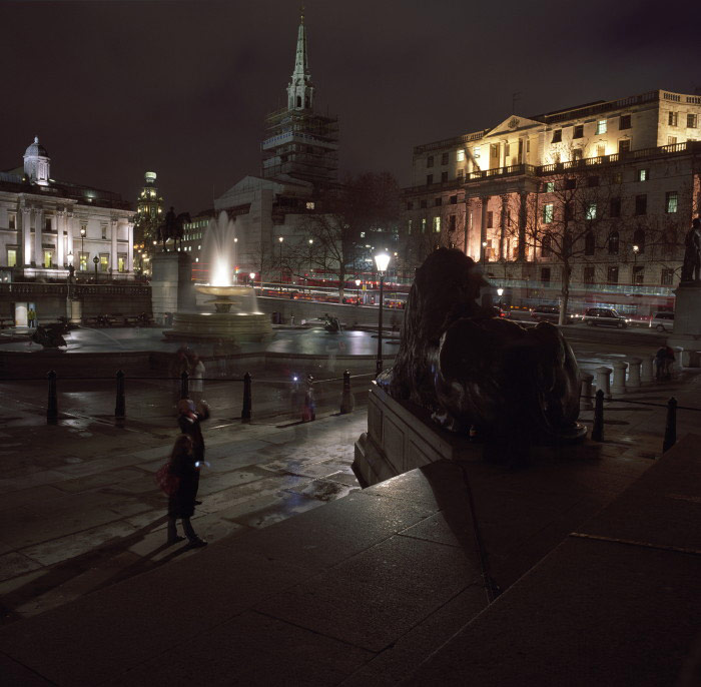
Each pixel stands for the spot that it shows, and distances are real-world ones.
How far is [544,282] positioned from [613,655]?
205 feet

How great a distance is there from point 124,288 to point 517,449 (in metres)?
54.6

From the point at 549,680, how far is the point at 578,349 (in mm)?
29734

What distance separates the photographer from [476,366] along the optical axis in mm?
6398

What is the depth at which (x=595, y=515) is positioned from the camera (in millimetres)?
4059

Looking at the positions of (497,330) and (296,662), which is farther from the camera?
(497,330)

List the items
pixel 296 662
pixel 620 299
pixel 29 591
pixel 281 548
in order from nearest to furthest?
1. pixel 296 662
2. pixel 281 548
3. pixel 29 591
4. pixel 620 299

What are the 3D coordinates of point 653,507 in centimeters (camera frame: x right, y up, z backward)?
(216, -117, -424)

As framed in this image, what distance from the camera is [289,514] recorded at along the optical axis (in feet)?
24.7

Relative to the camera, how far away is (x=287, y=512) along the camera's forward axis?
25.0 ft

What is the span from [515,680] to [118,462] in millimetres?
8920

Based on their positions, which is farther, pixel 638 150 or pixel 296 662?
pixel 638 150

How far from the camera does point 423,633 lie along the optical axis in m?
3.13

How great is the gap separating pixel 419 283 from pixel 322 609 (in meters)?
5.56

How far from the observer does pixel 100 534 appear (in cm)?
685

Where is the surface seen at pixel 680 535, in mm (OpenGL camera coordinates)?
(2029, -1179, -3658)

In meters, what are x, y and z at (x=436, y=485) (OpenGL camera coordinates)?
(0.82, -1.35, -5.66)

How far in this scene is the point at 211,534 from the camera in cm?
683

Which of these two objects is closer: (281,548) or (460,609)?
(460,609)

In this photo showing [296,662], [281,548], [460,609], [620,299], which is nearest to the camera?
[296,662]

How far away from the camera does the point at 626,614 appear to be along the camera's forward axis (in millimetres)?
2686

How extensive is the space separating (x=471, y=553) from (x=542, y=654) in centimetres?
183

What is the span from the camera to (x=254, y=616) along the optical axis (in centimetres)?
327
